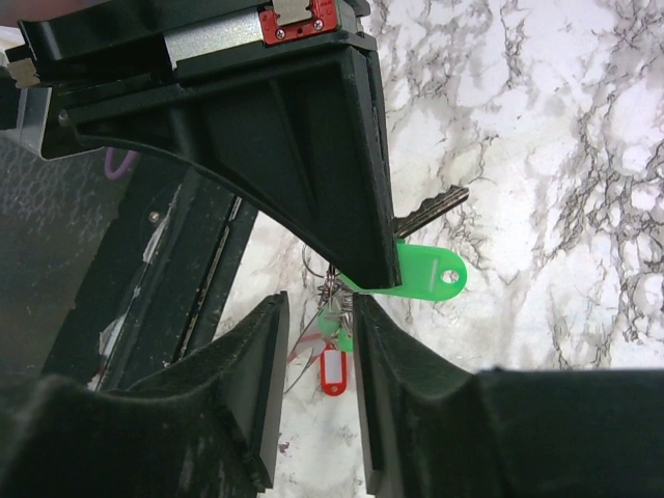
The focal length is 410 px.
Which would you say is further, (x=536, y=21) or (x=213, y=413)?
(x=536, y=21)

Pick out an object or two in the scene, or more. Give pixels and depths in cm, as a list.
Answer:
- green oval plastic key tag (420, 275): 15.0 cm
- small red plastic key tag (332, 369): 35.0 cm

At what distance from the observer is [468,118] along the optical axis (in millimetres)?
429

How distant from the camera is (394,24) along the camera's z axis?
48.8cm

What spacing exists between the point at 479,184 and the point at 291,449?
11.84 inches

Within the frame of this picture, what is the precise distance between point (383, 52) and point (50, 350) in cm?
47.8

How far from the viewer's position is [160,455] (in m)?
0.054

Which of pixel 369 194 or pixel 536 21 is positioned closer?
pixel 369 194

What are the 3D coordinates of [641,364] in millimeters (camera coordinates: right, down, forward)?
(251, 92, 329)

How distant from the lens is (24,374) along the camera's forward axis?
1.271 feet

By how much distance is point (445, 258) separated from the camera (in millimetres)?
146

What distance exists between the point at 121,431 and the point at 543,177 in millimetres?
428

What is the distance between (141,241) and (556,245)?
16.07 inches

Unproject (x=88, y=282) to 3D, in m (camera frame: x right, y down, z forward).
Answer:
(-0.253, 0.032, 0.413)

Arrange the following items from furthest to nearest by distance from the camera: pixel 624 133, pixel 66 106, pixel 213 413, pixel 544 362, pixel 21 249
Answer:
1. pixel 21 249
2. pixel 624 133
3. pixel 544 362
4. pixel 66 106
5. pixel 213 413

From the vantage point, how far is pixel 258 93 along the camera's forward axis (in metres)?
0.127

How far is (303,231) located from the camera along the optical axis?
14.6cm

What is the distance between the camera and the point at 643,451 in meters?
0.029
